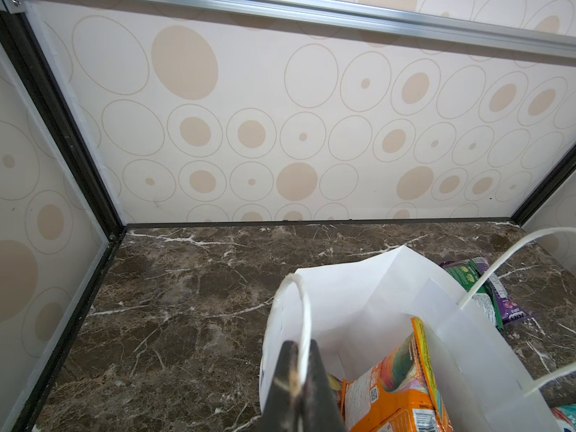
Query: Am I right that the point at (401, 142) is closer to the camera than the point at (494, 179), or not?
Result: Yes
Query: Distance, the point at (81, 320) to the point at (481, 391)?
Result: Approx. 56.2 cm
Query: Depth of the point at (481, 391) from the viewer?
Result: Approx. 17.8 cm
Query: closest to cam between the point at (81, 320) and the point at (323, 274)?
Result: The point at (323, 274)
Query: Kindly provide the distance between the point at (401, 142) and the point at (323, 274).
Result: Approx. 47.9 cm
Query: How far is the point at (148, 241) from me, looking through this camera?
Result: Approx. 55.2 cm
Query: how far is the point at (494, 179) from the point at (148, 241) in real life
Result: Approx. 93.6 cm
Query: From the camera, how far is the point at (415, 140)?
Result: Approx. 57.2 cm
